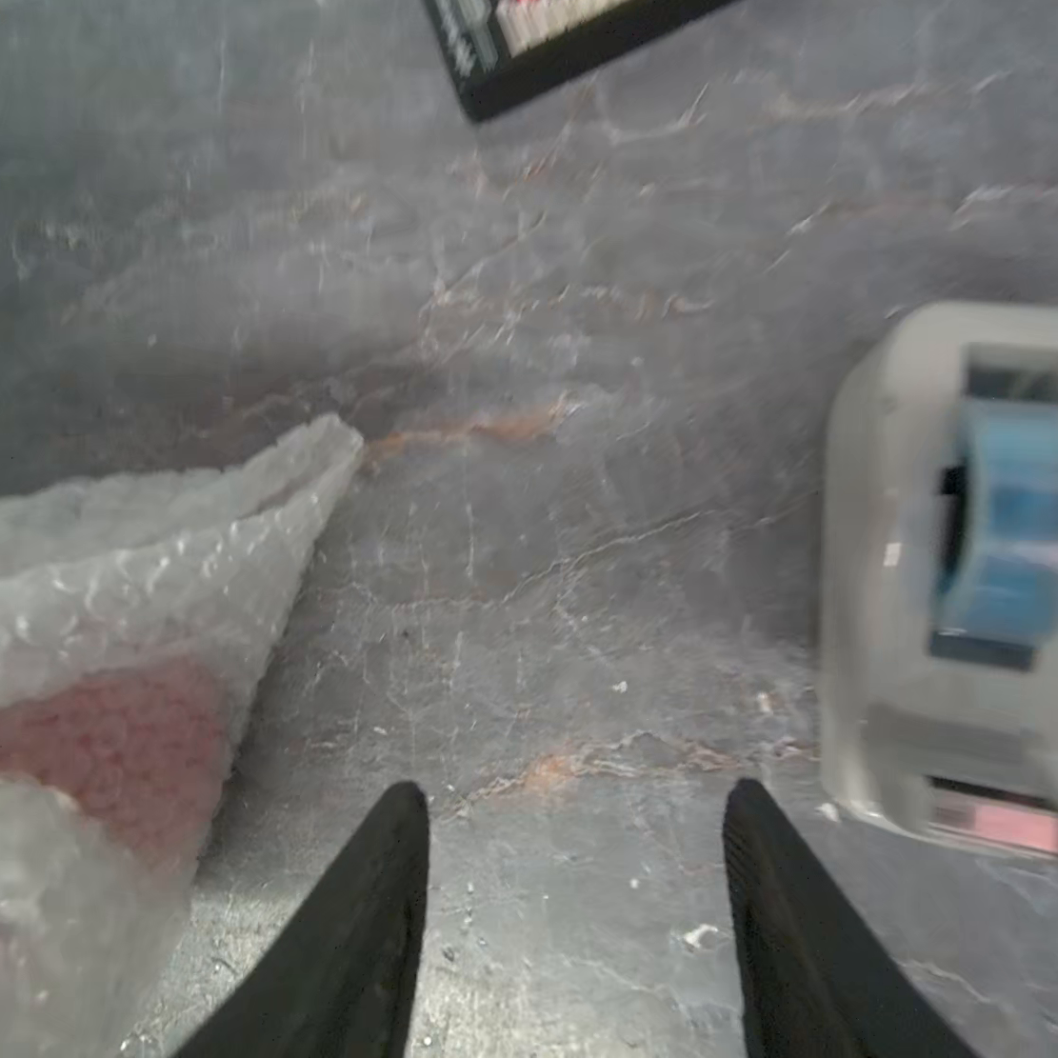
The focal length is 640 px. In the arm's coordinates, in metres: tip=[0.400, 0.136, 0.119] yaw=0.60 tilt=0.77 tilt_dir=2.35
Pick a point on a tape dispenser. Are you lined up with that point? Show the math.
Tape dispenser: at (985, 568)
Spot straight below the gripper: (638, 758)
Error right in the image ~ 0.075 m
Error up in the image ~ 0.040 m
Image right, in the arm's axes = (cos(yaw), sin(yaw)) = (cos(0.60), sin(0.60)) = (0.825, 0.565)
Image up, in the arm's axes = (-sin(yaw), cos(yaw)) = (-0.565, 0.825)
Move = error right * image right + error up * image up = 0.075 * (0.825, 0.565) + 0.040 * (-0.565, 0.825) = (0.039, 0.075) m
Target = tip + move = (0.400, 0.136) + (0.039, 0.075) = (0.439, 0.211) m
Length of the move = sqrt(0.039**2 + 0.075**2) = 0.085 m
Lined up (within 0.02 m)? 0.085 >= 0.02, so no
